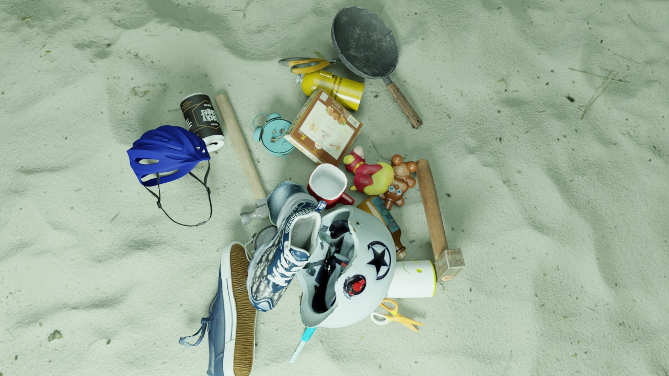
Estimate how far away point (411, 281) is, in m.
1.04
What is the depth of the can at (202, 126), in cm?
113.2
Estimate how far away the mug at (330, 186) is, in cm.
110.8
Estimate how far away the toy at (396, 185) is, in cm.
114.6
